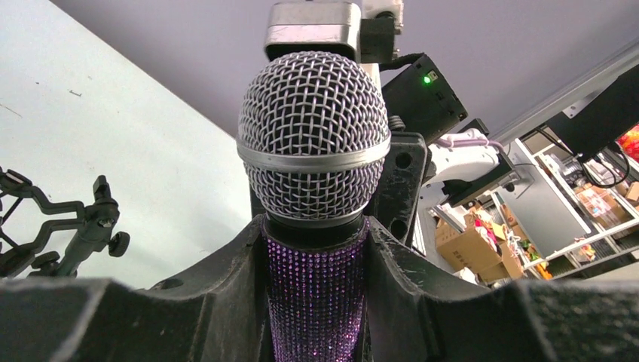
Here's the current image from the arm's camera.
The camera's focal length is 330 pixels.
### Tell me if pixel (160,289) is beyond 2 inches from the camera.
yes

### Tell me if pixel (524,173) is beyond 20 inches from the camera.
yes

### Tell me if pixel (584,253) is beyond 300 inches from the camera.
no

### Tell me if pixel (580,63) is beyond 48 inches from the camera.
no

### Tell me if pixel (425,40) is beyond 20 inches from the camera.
yes

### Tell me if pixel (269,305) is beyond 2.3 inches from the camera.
yes

